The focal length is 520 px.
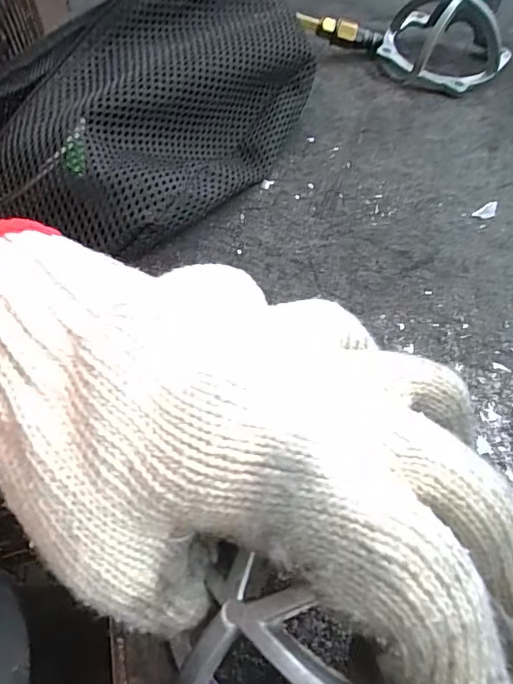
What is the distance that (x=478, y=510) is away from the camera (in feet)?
0.374

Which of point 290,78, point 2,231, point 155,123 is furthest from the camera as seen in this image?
point 290,78

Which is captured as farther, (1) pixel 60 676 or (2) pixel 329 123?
(2) pixel 329 123

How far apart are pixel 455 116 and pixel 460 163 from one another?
0.049m

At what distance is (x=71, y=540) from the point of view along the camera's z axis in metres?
0.111

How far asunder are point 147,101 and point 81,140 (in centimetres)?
4.8

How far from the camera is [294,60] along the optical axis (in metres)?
0.317

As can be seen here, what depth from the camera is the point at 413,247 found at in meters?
0.268

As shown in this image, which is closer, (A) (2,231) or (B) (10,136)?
(A) (2,231)

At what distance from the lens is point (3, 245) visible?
0.426 feet

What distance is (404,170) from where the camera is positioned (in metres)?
0.303

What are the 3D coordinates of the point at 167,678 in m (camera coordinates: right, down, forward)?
(-0.027, 0.102, 0.159)

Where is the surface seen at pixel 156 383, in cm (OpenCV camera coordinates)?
(-2.0, 0.8, 10.5)

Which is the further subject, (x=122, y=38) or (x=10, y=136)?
(x=122, y=38)

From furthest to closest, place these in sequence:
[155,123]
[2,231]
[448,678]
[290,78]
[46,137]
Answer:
1. [290,78]
2. [155,123]
3. [46,137]
4. [2,231]
5. [448,678]

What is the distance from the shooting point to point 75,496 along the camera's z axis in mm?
109

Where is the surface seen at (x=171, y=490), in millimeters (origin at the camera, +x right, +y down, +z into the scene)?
(-17, 30, 105)

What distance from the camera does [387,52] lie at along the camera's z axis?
0.363 m

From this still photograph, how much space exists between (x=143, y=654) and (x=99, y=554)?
74 millimetres

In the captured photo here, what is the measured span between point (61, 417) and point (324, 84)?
1.104 feet

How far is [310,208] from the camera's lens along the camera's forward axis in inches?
11.36

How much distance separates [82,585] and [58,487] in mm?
24

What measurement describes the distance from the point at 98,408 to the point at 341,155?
26.0cm
